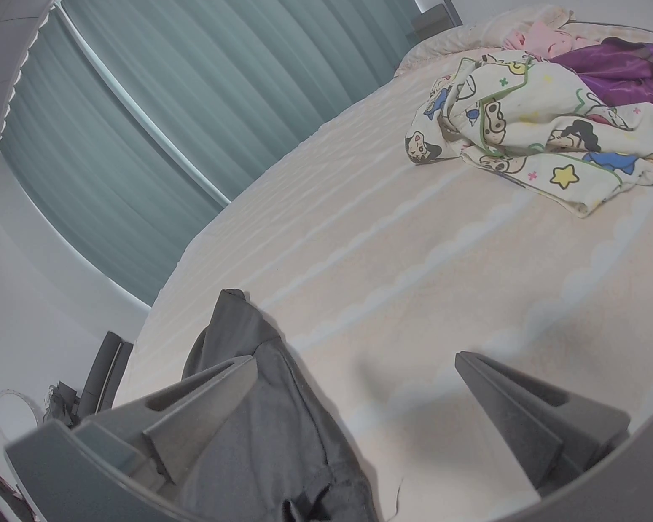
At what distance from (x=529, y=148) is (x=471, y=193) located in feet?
0.212

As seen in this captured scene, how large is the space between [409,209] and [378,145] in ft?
0.726

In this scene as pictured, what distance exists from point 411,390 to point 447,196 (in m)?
0.164

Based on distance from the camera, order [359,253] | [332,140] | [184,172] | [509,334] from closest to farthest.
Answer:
[509,334]
[359,253]
[332,140]
[184,172]

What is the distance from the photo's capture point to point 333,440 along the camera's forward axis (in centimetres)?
11.0

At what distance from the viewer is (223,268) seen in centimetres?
47.2

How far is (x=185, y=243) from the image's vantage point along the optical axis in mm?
1591

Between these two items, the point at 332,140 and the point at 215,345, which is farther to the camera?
the point at 332,140

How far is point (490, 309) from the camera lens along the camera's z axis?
0.106m

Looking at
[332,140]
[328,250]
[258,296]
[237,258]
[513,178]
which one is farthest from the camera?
[332,140]

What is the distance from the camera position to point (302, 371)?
0.168 meters

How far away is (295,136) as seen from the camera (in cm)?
122.9

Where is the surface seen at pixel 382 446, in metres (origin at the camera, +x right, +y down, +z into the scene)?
(0.029, 0.105, 0.099)

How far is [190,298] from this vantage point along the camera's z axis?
0.515 meters

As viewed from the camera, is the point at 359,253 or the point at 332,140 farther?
the point at 332,140

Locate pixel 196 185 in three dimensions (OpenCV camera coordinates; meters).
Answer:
(-0.895, -0.498, 1.335)

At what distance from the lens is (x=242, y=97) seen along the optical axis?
105.7 cm

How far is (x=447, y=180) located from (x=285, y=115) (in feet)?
4.257

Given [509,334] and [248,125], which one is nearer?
[509,334]

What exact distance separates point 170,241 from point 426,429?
1.983m

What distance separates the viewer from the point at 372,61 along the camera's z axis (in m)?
0.993

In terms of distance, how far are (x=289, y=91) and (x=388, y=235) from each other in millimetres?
1326

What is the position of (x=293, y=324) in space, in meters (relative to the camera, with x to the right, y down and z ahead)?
(-0.033, 0.062, 0.211)
